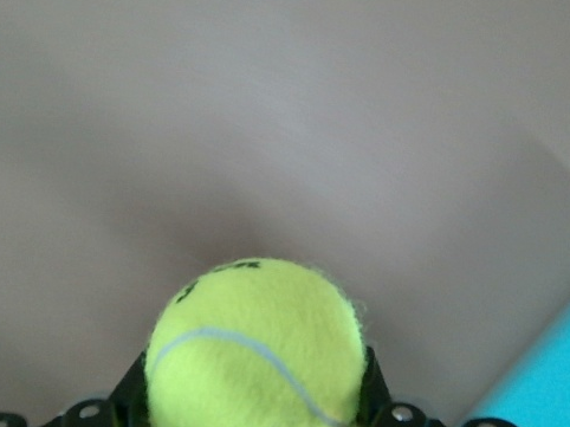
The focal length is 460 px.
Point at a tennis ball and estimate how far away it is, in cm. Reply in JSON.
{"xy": [257, 353], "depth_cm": 12.5}
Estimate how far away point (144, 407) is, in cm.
12.8
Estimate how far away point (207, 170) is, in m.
0.281
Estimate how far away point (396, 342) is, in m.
0.297
